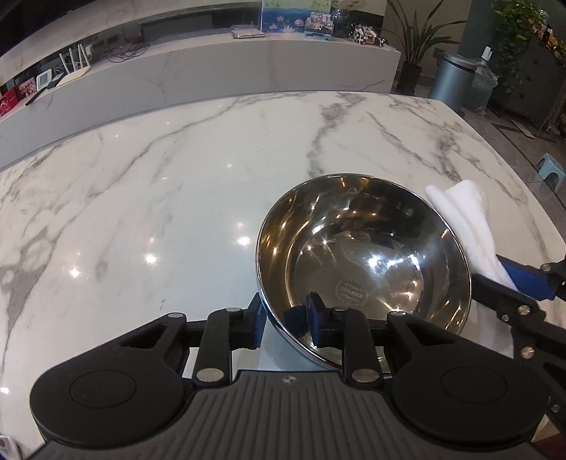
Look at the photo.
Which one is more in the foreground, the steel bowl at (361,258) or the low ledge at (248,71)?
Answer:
steel bowl
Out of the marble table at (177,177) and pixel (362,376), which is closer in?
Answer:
pixel (362,376)
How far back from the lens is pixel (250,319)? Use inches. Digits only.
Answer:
3.8
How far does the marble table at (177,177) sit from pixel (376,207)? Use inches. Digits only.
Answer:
8.0
